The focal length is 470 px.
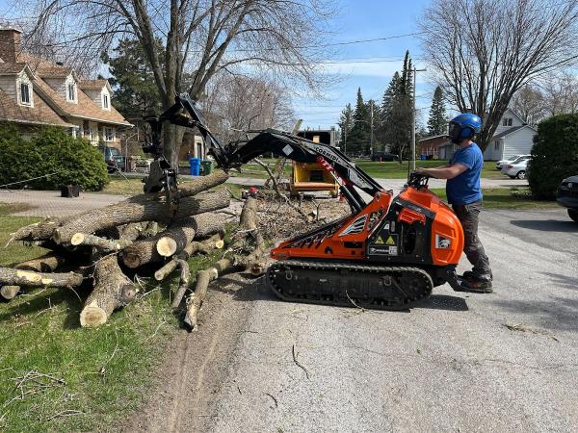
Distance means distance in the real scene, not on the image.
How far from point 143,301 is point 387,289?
9.45 ft

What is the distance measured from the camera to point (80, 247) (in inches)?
253

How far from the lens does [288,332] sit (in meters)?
4.86

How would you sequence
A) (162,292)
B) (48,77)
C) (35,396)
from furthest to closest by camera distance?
(48,77) > (162,292) > (35,396)

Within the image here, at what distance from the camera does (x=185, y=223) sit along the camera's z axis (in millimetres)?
7266

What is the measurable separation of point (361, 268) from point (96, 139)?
35.7 m

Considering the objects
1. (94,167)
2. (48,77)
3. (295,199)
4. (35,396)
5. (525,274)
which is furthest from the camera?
(48,77)

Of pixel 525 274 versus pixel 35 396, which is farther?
pixel 525 274

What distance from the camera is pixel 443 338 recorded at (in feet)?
15.5

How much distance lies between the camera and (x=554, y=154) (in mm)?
16578

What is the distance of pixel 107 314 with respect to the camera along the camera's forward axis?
196 inches

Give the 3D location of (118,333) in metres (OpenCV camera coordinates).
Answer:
(-1.71, 1.17, 4.73)

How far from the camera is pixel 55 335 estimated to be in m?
4.73

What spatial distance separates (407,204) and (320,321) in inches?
65.7

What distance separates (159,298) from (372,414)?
10.6ft

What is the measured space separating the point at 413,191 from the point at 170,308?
3185mm

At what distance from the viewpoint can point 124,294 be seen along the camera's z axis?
525cm

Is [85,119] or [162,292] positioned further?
[85,119]

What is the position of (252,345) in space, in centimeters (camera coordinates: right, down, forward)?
(-35, 125, 455)

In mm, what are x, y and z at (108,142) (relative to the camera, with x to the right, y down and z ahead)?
(-14986, -6114, 39156)

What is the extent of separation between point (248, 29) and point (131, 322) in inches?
672

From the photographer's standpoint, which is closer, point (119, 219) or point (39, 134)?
point (119, 219)

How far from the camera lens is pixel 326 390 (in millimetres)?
3771
